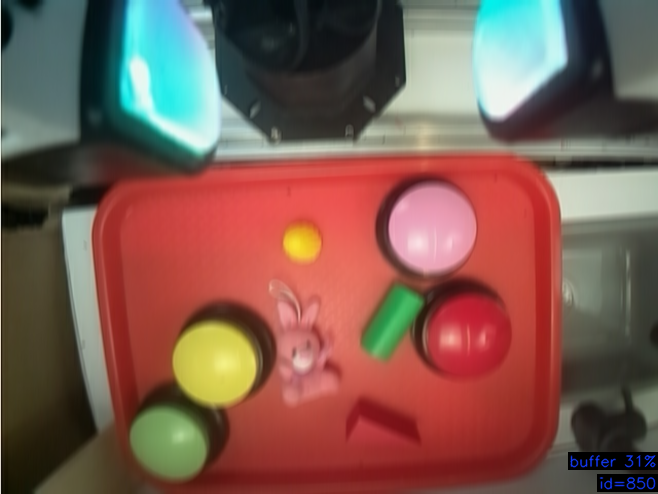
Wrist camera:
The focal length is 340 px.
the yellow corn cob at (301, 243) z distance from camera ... 11.2 in
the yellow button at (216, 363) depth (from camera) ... 10.7 in
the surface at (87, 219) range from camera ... 12.2 in
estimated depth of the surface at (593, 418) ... 11.7 in
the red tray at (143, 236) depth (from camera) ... 12.0 in
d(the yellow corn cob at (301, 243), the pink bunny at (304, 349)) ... 3.4 in
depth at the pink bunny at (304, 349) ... 10.8 in
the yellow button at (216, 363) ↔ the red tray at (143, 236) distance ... 5.4 in
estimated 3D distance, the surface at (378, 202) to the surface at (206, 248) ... 6.3 in
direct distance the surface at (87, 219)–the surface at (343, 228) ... 9.7 in
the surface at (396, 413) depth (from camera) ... 12.2 in
